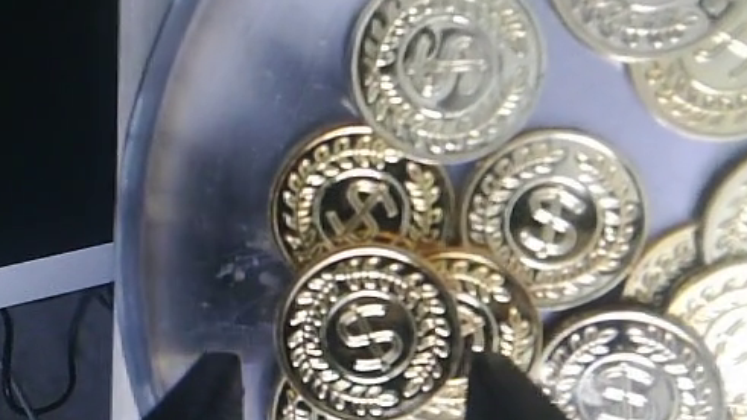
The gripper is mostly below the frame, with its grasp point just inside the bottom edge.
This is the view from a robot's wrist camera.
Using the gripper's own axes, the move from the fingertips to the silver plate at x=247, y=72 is 1.9 cm to the left, 4.9 cm up and 2.7 cm forward.
